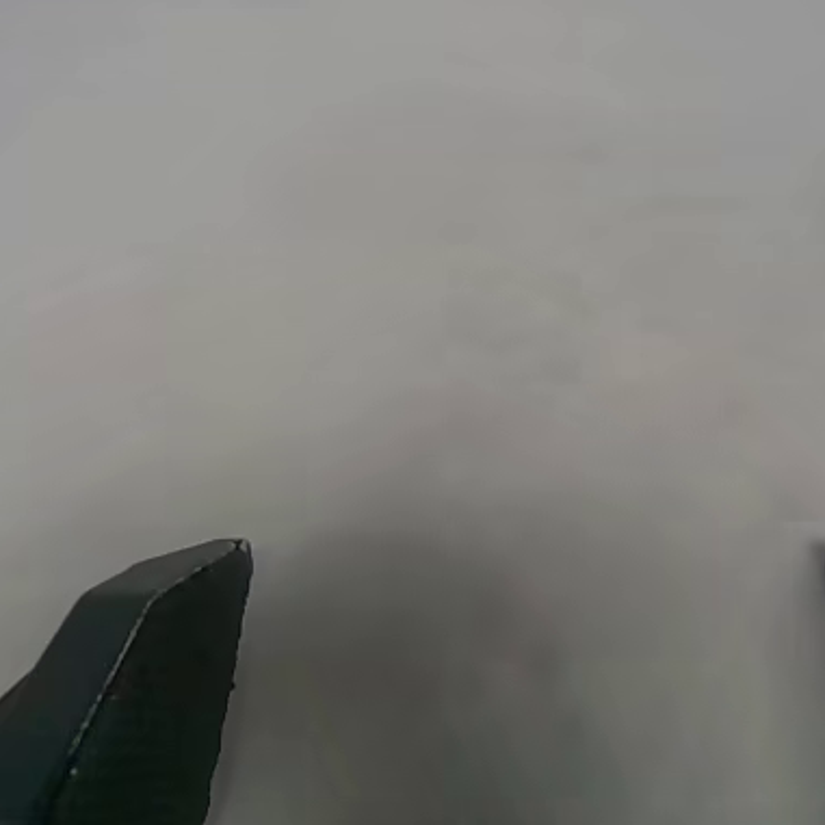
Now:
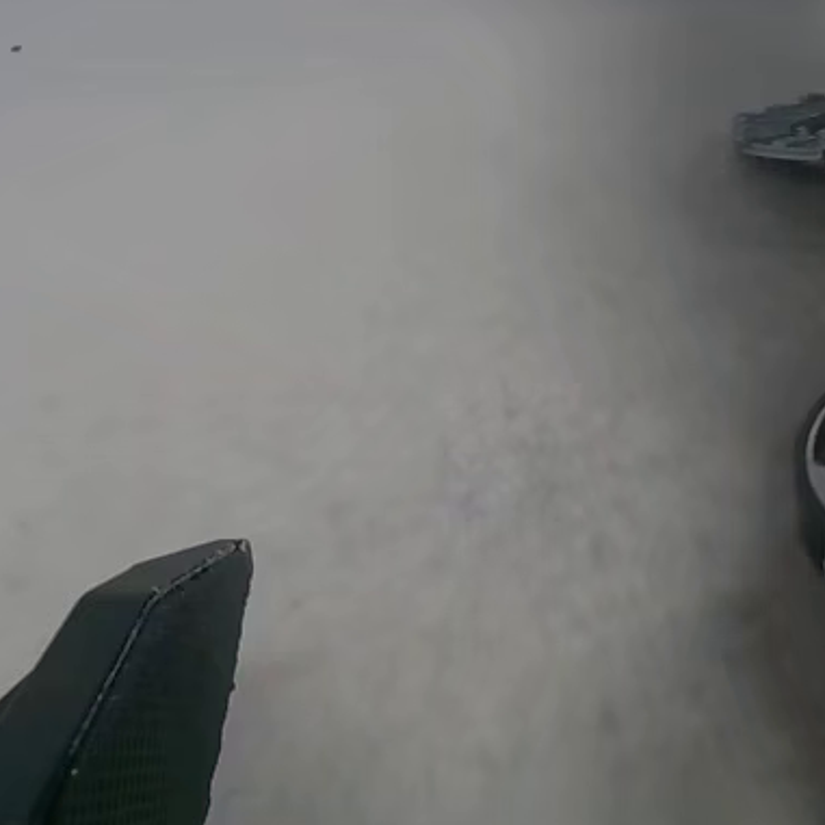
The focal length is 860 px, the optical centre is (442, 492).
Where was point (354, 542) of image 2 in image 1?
out of view
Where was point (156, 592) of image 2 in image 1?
on the gripper
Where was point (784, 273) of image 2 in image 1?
out of view
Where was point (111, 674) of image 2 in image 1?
on the gripper
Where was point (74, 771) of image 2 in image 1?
on the gripper
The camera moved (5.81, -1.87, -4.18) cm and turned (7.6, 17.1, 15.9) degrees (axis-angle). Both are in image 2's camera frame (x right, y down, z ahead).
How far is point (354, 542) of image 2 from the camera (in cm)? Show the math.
Same point in image 1: out of view, so can't triangulate
Depth by eye ≈ 17.9 cm
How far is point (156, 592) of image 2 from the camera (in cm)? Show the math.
Same point in image 1: it moves with the camera, so can't triangulate
Depth by eye ≈ 7.7 cm
